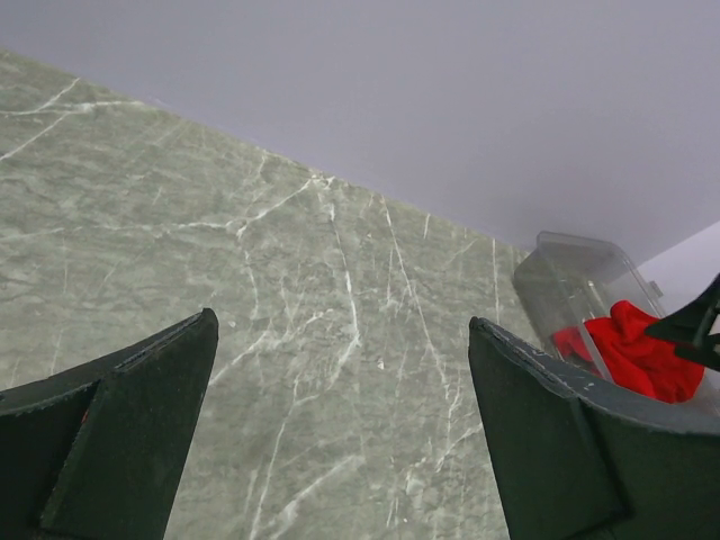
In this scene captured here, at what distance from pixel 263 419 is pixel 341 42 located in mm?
414

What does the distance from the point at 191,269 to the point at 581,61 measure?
519mm

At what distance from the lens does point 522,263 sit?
2.401 feet

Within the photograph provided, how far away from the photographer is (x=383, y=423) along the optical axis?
1.545 feet

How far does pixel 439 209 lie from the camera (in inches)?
29.02

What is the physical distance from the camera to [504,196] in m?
0.72

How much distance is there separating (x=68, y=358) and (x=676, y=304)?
98.3cm

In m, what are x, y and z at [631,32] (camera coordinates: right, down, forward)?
(0.319, -0.281, 0.508)

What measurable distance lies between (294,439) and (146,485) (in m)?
0.33

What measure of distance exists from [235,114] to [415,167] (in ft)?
0.87

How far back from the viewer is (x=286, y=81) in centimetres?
53.2

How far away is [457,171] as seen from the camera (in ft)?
2.20

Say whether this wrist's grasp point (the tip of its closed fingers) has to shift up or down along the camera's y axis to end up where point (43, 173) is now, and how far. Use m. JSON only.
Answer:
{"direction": "up", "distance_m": 0.113}

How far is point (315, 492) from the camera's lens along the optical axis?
395 millimetres

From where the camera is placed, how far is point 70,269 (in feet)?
1.27

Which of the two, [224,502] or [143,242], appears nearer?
[224,502]

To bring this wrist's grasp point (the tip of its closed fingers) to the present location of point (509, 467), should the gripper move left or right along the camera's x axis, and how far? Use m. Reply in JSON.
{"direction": "right", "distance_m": 0.043}

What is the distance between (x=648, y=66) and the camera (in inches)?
21.50

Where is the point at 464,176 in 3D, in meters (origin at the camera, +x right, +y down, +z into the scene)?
(0.163, -0.149, 0.679)

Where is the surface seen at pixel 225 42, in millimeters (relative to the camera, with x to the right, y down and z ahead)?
(-148, -258, 488)

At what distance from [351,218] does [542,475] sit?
1.794ft

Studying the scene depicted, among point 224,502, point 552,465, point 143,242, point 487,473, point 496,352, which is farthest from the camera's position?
point 487,473

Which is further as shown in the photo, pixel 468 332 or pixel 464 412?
pixel 468 332

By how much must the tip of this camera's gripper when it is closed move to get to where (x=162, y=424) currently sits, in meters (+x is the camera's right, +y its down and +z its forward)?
(-0.043, 0.020, -0.039)

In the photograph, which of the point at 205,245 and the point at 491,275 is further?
the point at 491,275

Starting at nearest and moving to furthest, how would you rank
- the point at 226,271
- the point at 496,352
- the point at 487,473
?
the point at 496,352, the point at 226,271, the point at 487,473

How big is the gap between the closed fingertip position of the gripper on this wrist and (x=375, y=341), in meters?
0.38
